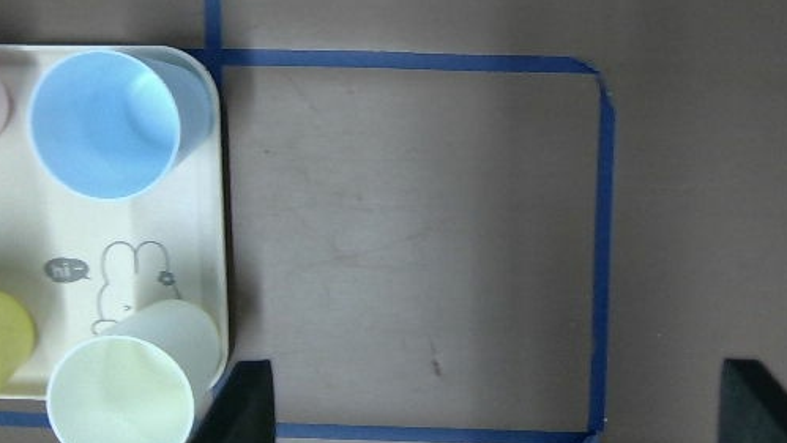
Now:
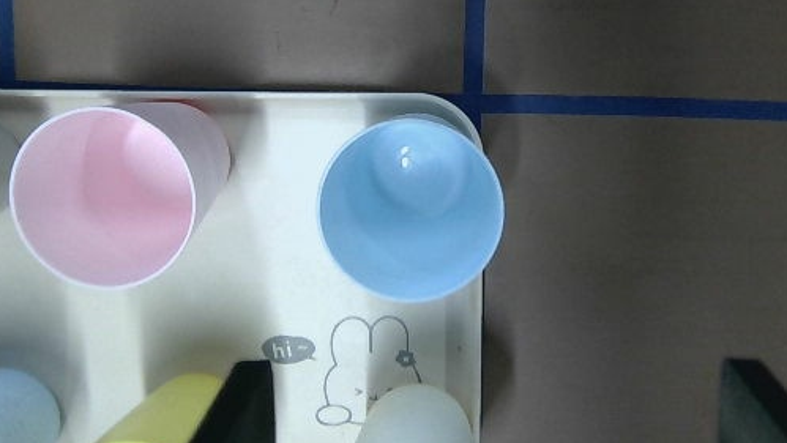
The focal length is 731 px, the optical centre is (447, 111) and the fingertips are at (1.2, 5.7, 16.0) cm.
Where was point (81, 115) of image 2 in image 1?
out of view
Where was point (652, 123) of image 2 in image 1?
[366, 73]
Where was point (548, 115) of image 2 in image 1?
[276, 67]
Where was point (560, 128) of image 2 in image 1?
[288, 77]
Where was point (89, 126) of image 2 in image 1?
out of view
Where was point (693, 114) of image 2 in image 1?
[401, 65]
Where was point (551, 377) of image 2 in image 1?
[291, 299]
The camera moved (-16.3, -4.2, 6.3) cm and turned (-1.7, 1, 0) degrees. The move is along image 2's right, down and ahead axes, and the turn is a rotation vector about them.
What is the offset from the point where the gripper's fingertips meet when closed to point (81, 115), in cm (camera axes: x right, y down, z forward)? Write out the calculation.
Match in image 1: out of view, so can't triangulate
Depth by eye ≈ 30.7 cm
Right of the camera = (x - centre x) × depth / focal length = (81 - 447) × 30.7 / 731 = -15.4 cm
Down from the camera = (y - centre y) × depth / focal length = (115 - 111) × 30.7 / 731 = 0.2 cm
Offset = (right, down, depth) - fingertips = (-15.4, 0.2, 30.7) - (1.2, 5.7, 16.0) = (-16.6, -5.5, 14.7) cm
Between the fingers? no
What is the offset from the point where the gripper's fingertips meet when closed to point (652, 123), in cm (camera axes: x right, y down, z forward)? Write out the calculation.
Match in image 1: (366, 73)
Lens distortion: small
Without the rotation = (366, 73) rotated by (1.7, -1, 0) degrees = (353, 51)
Disparity in x = 353 - 652 = -299 px
Pixels from centre = 353 - 447 = -94 px
Depth = (focal length × move right - pixels from centre × move ahead) / disparity = (731 × (-16.3) - (-94) × 6.3) / (-299) = (-11915.3 - (-592.2)) / (-299) = -11323.1 / (-299) = 37.9 cm
Right of the camera = (x - centre x) × depth / focal length = (652 - 447) × 37.9 / 731 = 10.6 cm
Down from the camera = (y - centre y) × depth / focal length = (123 - 111) × 37.9 / 731 = 0.6 cm
Offset = (right, down, depth) - fingertips = (10.6, 0.6, 37.9) - (1.2, 5.7, 16.0) = (9.4, -5.1, 21.9) cm
Between the fingers? no
